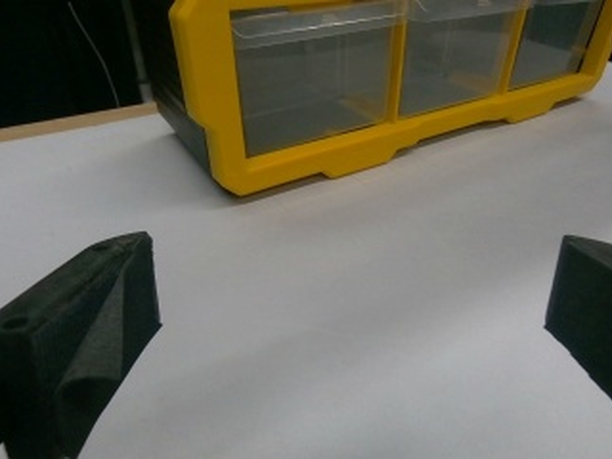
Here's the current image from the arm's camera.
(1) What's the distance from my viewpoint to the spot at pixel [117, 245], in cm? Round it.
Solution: 8 centimetres.
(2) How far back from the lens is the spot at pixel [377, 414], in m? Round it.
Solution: 0.15 metres.
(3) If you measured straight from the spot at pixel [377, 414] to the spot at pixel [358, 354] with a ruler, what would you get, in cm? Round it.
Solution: 3 centimetres.
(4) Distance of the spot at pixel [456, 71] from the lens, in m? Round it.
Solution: 0.32 metres.
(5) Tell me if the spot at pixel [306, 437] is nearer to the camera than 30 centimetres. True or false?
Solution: True.
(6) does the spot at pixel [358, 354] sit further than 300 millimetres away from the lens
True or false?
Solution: False.
